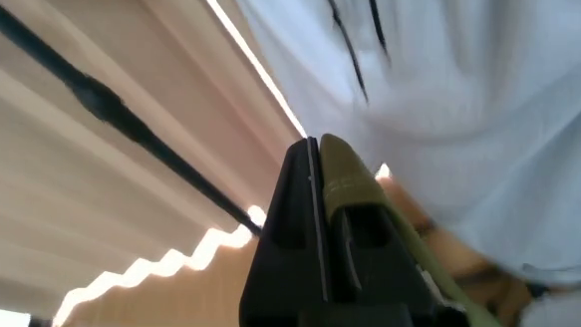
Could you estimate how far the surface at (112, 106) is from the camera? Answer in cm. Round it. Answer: It's roughly 35 centimeters from the lens.
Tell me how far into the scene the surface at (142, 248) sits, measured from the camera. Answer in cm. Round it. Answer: That's 101 centimeters.
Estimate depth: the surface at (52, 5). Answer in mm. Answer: Somewhere near 472 millimeters.
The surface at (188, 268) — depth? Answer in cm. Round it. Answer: 118 centimeters.
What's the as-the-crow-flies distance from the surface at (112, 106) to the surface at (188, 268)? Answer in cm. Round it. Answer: Looks like 96 centimeters.
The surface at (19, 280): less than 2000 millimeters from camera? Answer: yes
